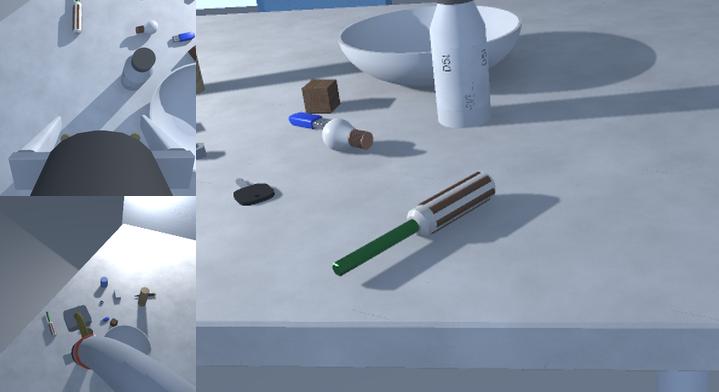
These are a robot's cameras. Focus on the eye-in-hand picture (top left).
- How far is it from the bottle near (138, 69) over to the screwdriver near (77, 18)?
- 19.3 centimeters
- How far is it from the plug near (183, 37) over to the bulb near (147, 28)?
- 7.4 centimeters
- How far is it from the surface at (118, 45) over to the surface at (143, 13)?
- 8.8 centimeters
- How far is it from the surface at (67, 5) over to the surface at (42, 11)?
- 5.8 centimeters
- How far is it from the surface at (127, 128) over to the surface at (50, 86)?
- 17.6 centimeters
